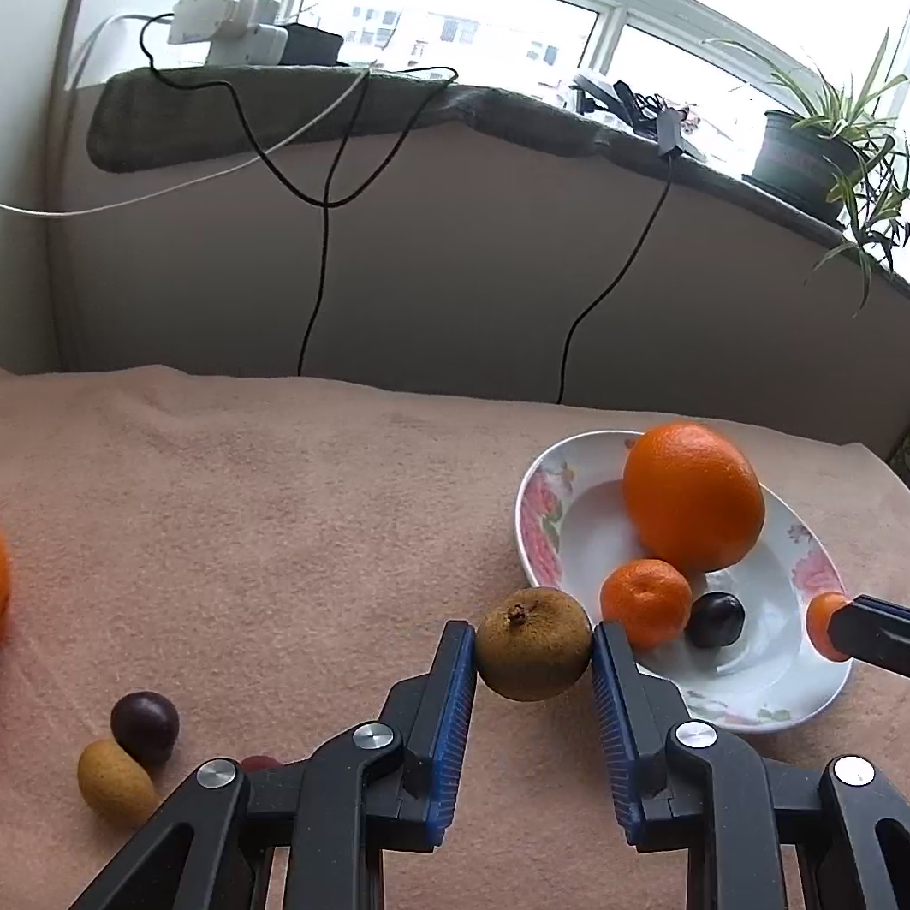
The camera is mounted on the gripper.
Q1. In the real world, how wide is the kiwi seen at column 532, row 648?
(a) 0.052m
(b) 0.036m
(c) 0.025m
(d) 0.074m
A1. c

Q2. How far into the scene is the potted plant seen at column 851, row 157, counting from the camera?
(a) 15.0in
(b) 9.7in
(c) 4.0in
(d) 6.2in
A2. a

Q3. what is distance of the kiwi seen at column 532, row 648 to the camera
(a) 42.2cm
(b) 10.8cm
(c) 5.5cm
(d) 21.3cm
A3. b

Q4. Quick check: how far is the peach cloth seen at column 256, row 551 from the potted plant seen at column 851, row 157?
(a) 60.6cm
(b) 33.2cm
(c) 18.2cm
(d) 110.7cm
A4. a

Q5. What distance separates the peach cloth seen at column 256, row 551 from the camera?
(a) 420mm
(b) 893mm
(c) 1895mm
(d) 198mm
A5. d

